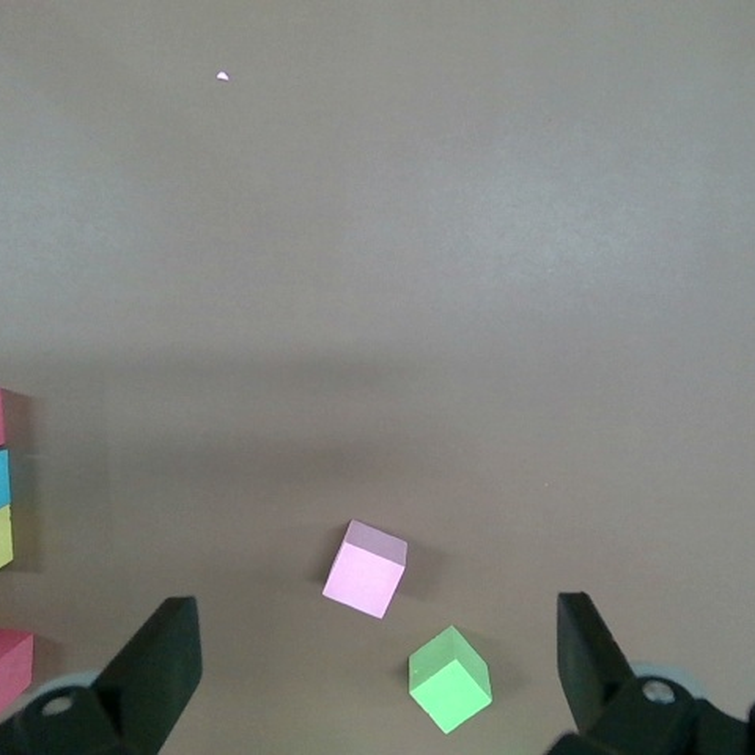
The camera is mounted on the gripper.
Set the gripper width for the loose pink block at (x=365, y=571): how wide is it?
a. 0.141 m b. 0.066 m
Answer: b
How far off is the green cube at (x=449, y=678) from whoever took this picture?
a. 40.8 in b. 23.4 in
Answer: b
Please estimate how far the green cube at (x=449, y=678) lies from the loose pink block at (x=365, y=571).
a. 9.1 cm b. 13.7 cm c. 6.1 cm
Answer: b
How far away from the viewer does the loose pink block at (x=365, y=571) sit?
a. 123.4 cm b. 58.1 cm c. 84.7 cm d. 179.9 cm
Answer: b
